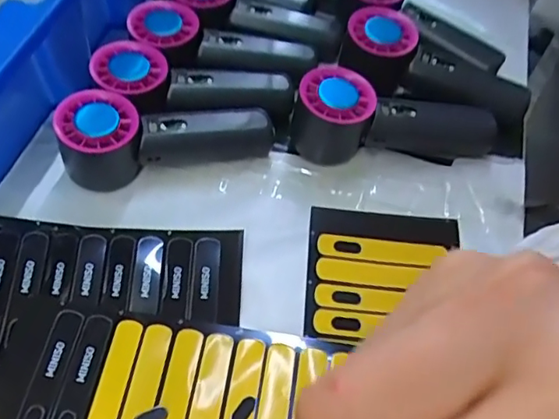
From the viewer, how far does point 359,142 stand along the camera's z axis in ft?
1.45

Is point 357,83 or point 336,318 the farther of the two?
point 357,83

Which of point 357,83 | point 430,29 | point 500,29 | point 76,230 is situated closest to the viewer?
point 76,230

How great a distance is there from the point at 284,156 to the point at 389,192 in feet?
0.28

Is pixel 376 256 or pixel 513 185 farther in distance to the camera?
pixel 513 185

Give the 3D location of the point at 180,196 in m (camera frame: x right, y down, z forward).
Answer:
(-0.075, -0.010, 0.419)

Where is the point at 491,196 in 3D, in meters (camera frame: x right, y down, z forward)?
(0.162, -0.010, 0.432)

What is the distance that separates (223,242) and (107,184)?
0.337 feet

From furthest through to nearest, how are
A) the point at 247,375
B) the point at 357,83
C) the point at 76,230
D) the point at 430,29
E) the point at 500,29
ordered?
the point at 500,29
the point at 430,29
the point at 357,83
the point at 76,230
the point at 247,375

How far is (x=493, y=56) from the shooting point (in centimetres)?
50.3

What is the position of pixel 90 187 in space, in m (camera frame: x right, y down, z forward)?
(-0.141, -0.017, 0.410)

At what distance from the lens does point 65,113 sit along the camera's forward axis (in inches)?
15.12

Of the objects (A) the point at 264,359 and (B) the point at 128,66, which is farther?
(B) the point at 128,66

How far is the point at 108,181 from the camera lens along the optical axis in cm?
40.9

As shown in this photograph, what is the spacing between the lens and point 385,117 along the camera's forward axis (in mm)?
422

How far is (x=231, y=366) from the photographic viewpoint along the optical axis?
337 mm

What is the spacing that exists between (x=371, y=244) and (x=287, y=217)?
2.50 inches

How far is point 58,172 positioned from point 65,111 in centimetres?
5.1

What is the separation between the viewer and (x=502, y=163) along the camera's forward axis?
0.45 meters

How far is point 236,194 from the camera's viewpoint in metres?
0.42

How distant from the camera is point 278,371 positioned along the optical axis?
33.3 centimetres

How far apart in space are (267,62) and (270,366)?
0.873ft

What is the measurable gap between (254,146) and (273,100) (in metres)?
0.05
